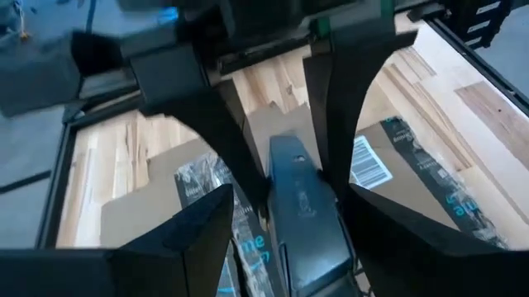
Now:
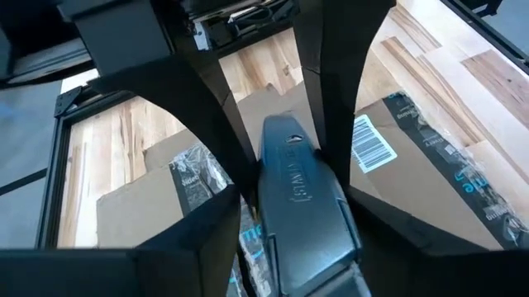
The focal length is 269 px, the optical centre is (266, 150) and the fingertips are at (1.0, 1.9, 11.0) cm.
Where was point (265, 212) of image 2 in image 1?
[274, 224]
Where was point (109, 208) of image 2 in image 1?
[113, 214]
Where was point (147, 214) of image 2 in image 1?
[150, 222]
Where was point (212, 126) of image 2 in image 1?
[230, 145]
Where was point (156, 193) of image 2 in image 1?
[160, 201]
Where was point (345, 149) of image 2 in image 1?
[345, 171]
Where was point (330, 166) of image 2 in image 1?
[331, 186]
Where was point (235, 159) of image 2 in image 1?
[247, 176]
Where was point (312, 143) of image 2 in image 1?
[314, 164]
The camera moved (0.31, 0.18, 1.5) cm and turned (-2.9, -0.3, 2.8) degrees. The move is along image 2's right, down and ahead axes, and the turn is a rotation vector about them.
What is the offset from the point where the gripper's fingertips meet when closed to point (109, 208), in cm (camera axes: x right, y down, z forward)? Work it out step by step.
Same point in image 1: (113, 214)
Lens distortion: small
With the camera's turn undone = (113, 214) rotated by (2.9, 0.3, -2.8) degrees = (120, 207)
Parallax in x = 120 − 109 = 11 px
Pixels from centre = 120 − 266 = -146 px
Depth = (focal length × move right − pixels from centre × move ahead) / parallax = (269 × 0.31 − (-146) × 1.5) / 11 = (83.39 − (-219)) / 11 = 302.39 / 11 = 27.5 cm
Right of the camera ≈ -16.2 cm
Down from the camera ≈ 6.0 cm
From the fingertips = (right, down, depth) − fingertips = (-16.2, 6.0, 27.5) − (1.0, 1.9, 11.0) = (-17.2, 4.1, 16.5) cm
Between the fingers? no
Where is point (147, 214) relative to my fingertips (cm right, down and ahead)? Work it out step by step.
Same point in image 1: (150, 222)
Lens distortion: small
With the camera's turn undone = (150, 222) rotated by (2.9, 0.3, -2.8) degrees = (156, 213)
Parallax in x = 156 − 147 = 9 px, too small to triangulate
Depth ≈ 26.9 cm
Right of the camera = (x − centre x) × depth / focal length = (147 − 266) × 26.9 / 269 = -11.9 cm
Down from the camera = (y − centre y) × depth / focal length = (214 − 150) × 26.9 / 269 = 6.4 cm
From the fingertips = (right, down, depth) − fingertips = (-11.9, 6.4, 26.9) − (1.0, 1.9, 11.0) = (-12.9, 4.5, 15.9) cm
Between the fingers? no
